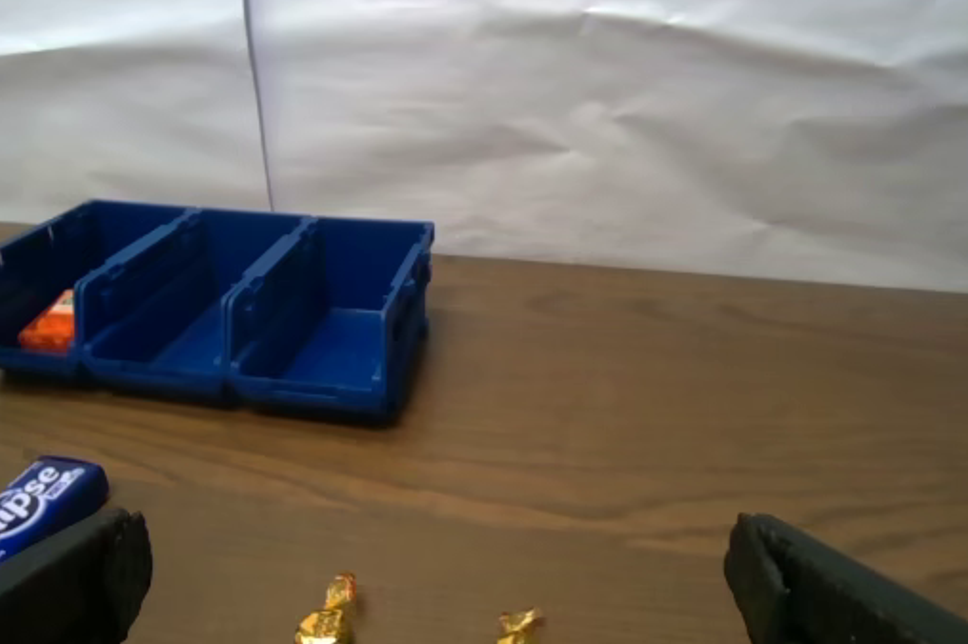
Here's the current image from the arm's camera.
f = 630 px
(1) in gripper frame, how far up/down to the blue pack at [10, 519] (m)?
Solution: Move 0.139m down.
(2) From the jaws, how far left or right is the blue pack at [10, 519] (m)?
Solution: 0.202m left or so.
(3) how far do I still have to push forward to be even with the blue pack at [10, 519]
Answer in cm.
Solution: Estimated 13.1cm.
